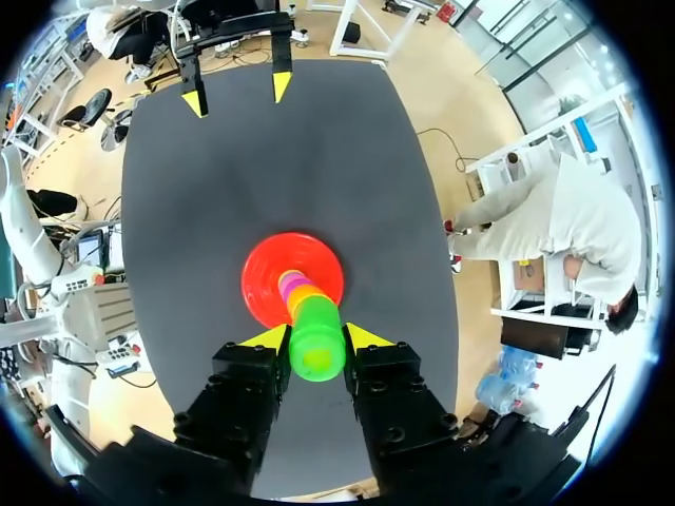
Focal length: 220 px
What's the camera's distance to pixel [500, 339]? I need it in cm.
About 131.1cm from the camera.

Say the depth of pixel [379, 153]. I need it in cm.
It's 42.7cm away.

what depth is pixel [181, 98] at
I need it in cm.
Pixel [181, 98] sits about 35.4cm away.

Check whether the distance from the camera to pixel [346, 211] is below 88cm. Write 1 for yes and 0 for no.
1

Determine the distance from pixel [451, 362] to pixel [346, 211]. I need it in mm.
440mm or so.

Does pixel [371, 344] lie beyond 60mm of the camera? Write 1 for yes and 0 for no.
1

